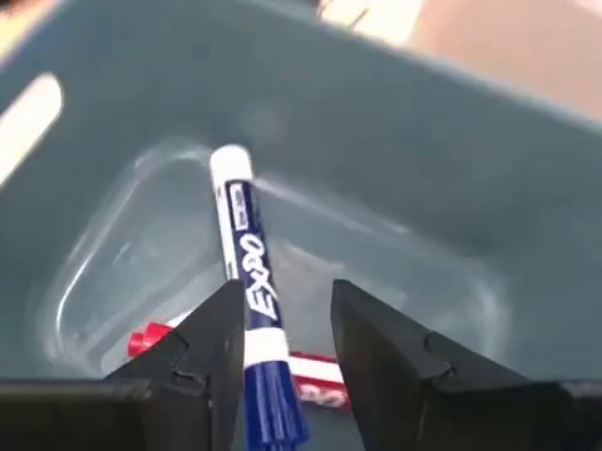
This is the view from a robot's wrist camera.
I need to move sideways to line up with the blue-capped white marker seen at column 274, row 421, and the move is 0.4cm left.
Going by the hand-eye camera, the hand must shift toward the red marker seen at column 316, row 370 down.
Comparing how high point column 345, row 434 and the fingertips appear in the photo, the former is lower.
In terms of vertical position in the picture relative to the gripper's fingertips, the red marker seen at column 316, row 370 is further down.
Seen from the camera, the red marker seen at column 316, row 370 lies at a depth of 14.0cm.
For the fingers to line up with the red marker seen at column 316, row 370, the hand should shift 1.1cm right.
